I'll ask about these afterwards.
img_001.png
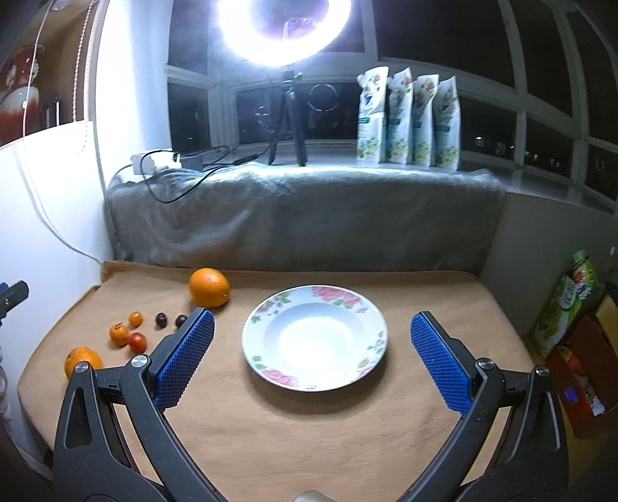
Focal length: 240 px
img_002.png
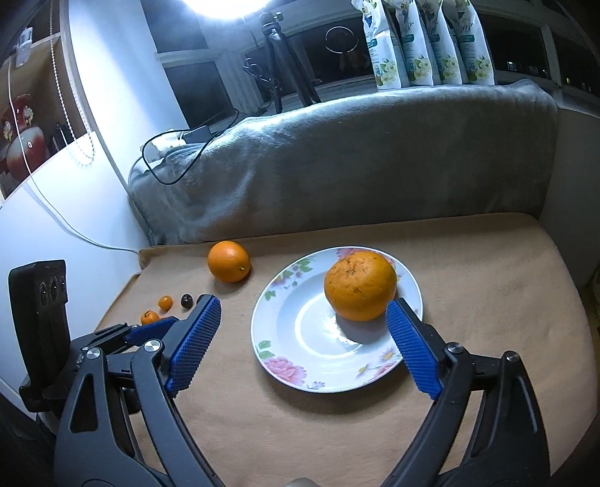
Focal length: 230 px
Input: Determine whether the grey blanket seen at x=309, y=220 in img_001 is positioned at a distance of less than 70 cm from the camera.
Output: Yes.
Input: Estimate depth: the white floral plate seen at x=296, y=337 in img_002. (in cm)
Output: Around 23.7 cm.
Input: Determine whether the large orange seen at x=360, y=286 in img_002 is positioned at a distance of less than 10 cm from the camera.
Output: No.
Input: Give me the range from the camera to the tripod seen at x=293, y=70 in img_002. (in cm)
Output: Around 30.9 cm.
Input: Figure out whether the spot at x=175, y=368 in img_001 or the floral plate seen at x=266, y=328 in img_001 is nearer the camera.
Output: The spot at x=175, y=368 in img_001.
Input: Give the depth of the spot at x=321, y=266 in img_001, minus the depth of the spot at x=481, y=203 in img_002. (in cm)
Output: 16.8 cm.
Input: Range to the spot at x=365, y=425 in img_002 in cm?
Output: Around 14.2 cm.
